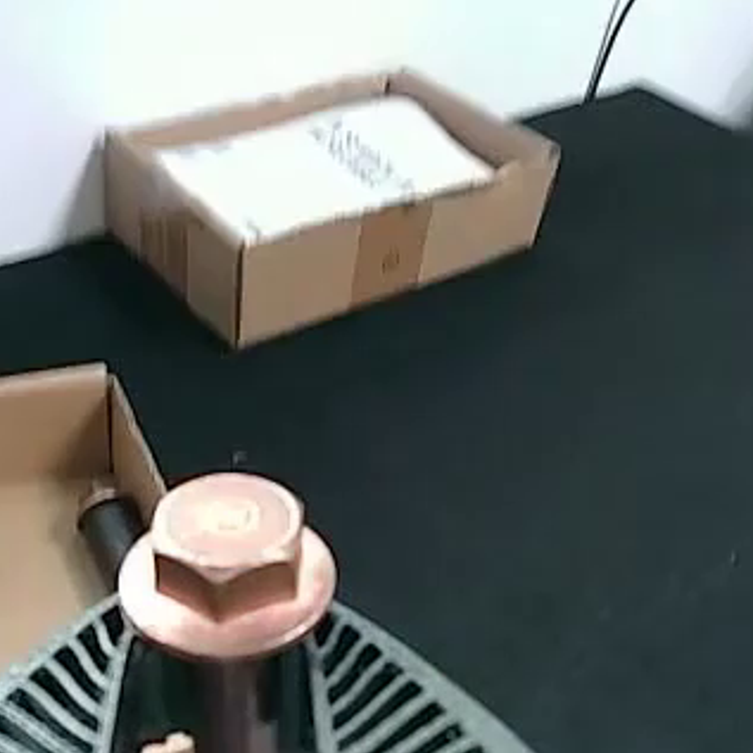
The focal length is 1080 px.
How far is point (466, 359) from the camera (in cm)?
47.5
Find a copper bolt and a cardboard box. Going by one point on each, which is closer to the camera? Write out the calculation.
Copper bolt: pixel (229, 578), depth ≈ 10.8 cm
Cardboard box: pixel (262, 290), depth ≈ 44.8 cm
Depths: 10.8 < 44.8
Answer: copper bolt
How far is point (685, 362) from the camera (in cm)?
50.5
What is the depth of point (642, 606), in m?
0.379
